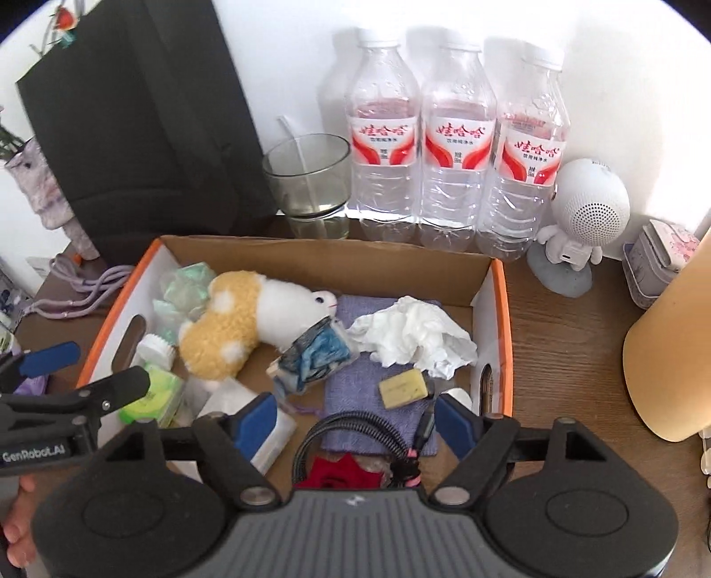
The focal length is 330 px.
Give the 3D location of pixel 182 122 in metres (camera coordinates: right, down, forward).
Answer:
(-0.136, -0.155, 0.198)

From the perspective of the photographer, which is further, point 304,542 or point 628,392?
point 628,392

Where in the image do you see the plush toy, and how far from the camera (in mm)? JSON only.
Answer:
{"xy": [249, 320], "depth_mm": 252}

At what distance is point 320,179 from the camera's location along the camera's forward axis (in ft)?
0.873

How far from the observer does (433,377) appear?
24.2cm

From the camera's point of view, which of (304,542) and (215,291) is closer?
(304,542)

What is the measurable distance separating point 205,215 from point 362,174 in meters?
0.146

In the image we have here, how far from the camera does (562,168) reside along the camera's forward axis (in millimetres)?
231

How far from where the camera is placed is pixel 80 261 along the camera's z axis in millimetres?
404

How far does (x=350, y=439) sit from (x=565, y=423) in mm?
168

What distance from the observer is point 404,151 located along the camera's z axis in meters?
0.242

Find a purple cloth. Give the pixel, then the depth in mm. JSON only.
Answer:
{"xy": [355, 378], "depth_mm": 251}

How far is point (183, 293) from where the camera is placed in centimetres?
26.0

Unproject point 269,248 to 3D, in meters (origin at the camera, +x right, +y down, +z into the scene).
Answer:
(-0.075, -0.062, 0.271)

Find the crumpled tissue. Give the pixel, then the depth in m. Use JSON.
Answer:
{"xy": [417, 334], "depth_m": 0.235}

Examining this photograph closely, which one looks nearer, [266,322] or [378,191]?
[266,322]

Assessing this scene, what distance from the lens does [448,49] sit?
0.180 m

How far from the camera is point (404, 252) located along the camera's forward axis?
9.81 inches

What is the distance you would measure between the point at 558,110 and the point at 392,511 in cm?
27.8

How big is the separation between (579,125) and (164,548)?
1.186ft
